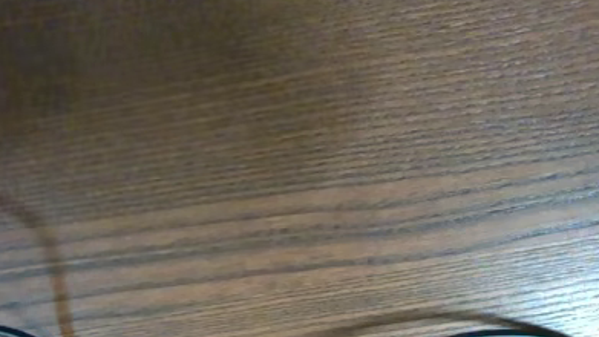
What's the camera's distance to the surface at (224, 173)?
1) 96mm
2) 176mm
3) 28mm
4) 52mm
2
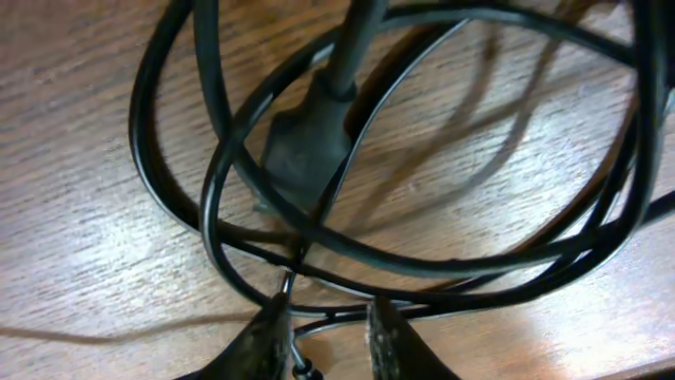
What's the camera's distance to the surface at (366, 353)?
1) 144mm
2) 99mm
1
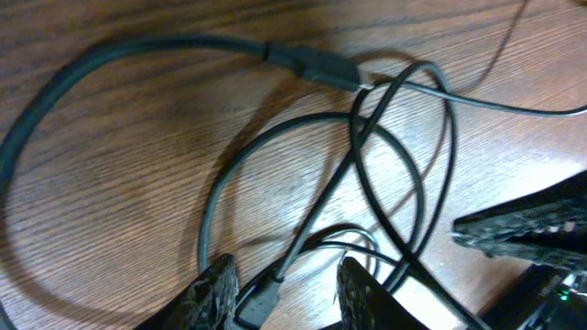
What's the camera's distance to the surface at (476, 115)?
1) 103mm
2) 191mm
2
